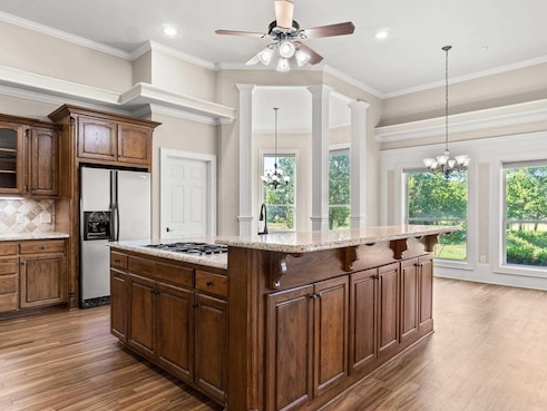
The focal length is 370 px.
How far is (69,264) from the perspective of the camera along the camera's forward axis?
4.45 m

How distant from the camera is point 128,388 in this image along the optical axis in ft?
8.30

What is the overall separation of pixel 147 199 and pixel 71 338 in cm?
205

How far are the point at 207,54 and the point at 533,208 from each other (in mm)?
5678

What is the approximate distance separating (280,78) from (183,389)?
4643 mm

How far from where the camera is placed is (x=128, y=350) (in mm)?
3171

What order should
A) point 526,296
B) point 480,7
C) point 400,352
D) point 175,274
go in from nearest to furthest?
point 175,274, point 400,352, point 480,7, point 526,296

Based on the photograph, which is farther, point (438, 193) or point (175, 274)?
point (438, 193)

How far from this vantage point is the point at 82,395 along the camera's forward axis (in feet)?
7.93

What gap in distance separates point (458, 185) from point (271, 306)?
594 centimetres

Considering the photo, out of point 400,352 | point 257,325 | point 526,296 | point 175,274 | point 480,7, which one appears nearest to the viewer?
point 257,325

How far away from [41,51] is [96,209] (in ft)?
7.03

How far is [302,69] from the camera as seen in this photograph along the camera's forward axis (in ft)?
19.1

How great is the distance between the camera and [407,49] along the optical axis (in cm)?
542

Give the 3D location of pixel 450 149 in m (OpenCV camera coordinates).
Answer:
(3.15, -1.00, 6.65)

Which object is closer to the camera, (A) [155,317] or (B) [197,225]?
(A) [155,317]

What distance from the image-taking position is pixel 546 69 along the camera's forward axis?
573 cm

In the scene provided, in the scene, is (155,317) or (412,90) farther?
(412,90)

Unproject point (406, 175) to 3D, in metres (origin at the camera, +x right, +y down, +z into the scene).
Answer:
(2.60, -0.59, 7.32)

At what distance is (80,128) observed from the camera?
4.44 metres

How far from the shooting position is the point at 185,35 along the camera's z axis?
4898 millimetres

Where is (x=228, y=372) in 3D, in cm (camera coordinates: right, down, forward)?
(-24, 91, 201)

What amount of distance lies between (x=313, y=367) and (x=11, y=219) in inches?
167
